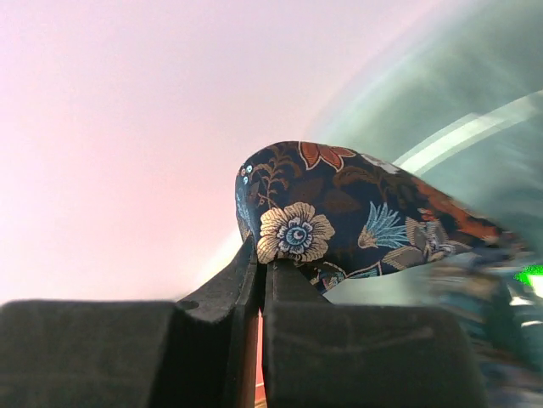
**Depth-wise, the spot at pixel column 76, row 337 or the spot at pixel column 184, row 96: which comes first?
[A] the spot at pixel column 76, row 337
[B] the spot at pixel column 184, row 96**
A

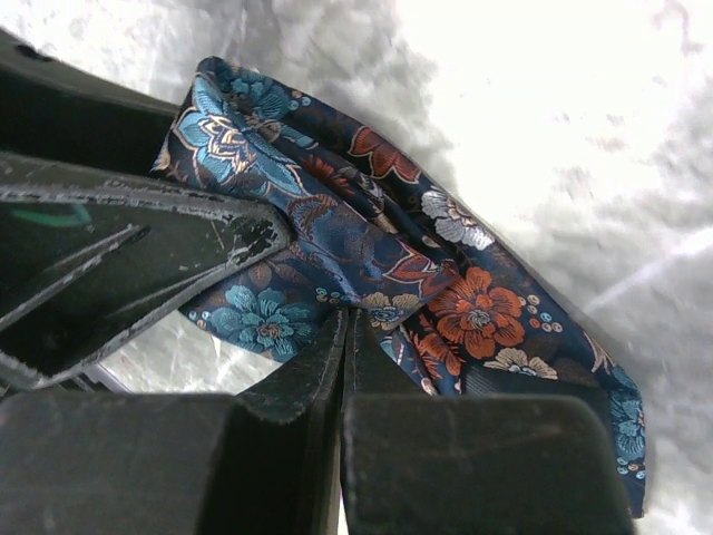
**Depth-wise, the spot at pixel column 676, row 186 or the spot at pixel column 466, row 172: which comes first?
[A] the spot at pixel column 676, row 186
[B] the spot at pixel column 466, row 172**
A

